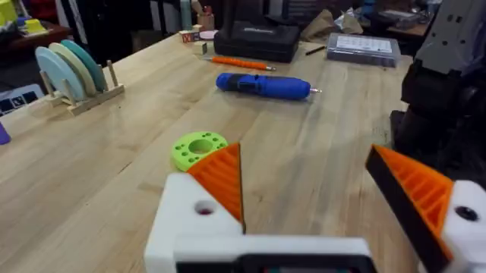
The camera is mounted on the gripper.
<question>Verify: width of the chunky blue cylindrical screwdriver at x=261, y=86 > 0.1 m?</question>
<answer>no</answer>
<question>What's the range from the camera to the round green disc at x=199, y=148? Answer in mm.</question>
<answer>approx. 454 mm</answer>
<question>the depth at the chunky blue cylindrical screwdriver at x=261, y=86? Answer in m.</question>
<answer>approx. 0.589 m</answer>
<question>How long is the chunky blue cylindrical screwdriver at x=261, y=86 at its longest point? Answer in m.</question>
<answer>approx. 0.229 m</answer>
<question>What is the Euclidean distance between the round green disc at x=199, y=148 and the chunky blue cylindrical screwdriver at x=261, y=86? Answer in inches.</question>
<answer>approx. 8.6 in</answer>
